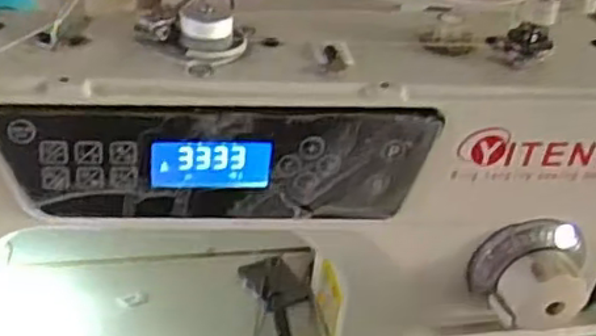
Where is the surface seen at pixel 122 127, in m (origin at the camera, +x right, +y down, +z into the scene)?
(-0.080, -0.018, 0.355)

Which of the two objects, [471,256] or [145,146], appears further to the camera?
[471,256]

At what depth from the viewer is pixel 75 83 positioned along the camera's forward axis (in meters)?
0.345

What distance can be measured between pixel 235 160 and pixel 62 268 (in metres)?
0.237

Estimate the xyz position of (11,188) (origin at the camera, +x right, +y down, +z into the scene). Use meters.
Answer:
(-0.136, 0.009, 0.364)

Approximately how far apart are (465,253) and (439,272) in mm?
18

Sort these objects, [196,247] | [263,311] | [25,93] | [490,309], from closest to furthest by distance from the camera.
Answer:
[25,93] < [490,309] < [263,311] < [196,247]

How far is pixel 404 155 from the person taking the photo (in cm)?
38.8

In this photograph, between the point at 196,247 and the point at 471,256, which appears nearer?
the point at 471,256

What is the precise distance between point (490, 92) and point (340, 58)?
0.242 feet

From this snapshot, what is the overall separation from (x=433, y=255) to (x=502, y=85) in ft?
0.337

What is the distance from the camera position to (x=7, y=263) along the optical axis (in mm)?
548

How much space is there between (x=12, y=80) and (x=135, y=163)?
66 millimetres

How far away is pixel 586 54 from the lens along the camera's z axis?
0.425 meters

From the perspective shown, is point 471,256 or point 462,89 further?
point 471,256

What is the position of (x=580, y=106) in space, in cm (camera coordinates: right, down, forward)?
(13.6, -2.9, 39.8)

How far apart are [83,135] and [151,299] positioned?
0.212m

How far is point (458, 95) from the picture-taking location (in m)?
0.386

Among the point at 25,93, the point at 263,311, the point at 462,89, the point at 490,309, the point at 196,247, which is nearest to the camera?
the point at 25,93

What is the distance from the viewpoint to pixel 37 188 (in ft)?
1.190

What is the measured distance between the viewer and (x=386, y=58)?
395 mm

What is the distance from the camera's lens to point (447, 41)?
410 mm

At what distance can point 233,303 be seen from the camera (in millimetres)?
535
